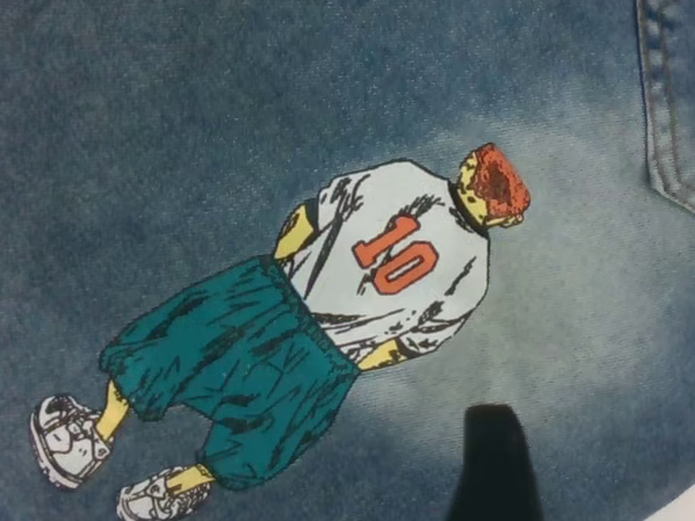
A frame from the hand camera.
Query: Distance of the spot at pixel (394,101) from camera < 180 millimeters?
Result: no
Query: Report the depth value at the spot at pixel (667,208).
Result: 250 millimeters
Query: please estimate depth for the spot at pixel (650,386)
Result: 248 millimeters
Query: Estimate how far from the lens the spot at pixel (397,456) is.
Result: 248 millimeters
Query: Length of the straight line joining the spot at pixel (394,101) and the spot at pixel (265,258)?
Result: 61 millimeters
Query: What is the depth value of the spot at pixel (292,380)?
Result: 245 millimeters
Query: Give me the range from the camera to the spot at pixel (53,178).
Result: 248 millimeters
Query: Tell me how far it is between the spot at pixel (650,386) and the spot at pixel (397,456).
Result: 79 millimeters
